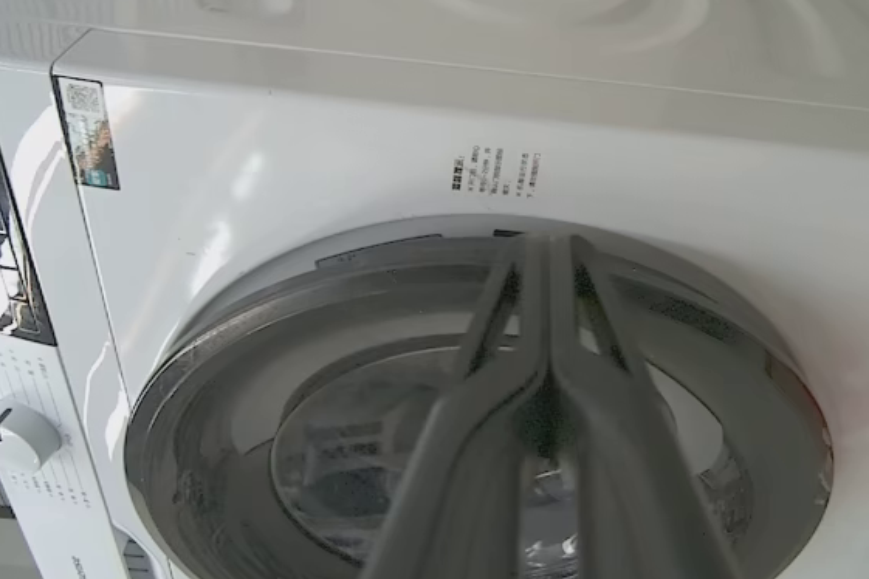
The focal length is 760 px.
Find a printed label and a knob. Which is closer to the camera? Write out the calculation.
Printed label: pixel (81, 93), depth ≈ 38.8 cm
Knob: pixel (19, 441), depth ≈ 55.2 cm
Compare the depths: 38.8 < 55.2
Closer: printed label
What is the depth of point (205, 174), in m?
0.415
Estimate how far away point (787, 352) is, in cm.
47.2
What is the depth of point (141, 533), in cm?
61.2
